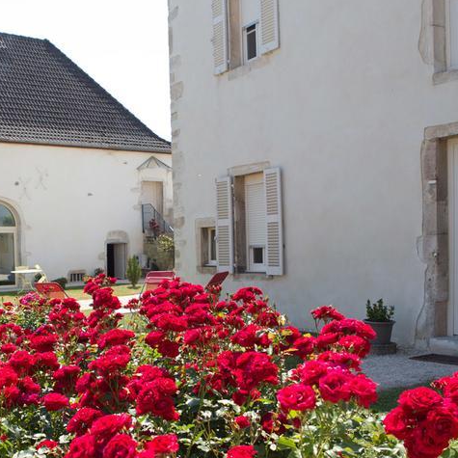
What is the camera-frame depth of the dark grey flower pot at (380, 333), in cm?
750.4
